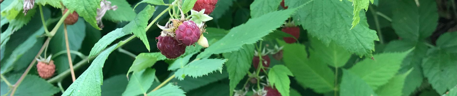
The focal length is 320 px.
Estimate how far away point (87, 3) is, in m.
0.196
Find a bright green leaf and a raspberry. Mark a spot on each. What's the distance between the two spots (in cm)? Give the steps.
Bright green leaf: at (248, 32), depth ~ 21.9 cm
Raspberry: at (170, 47), depth ~ 17.0 cm
Offset in the image plane ~ 4.5 cm
Depth offset = 21.9 - 17.0 = 4.9 cm
Total distance = sqrt(offset in the image plane**2 + depth offset**2) = sqrt(4.5**2 + 4.9**2) = 6.7 cm
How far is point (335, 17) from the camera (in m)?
0.217
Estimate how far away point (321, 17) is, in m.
0.220
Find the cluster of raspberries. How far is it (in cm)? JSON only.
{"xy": [179, 40], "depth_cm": 15.9}
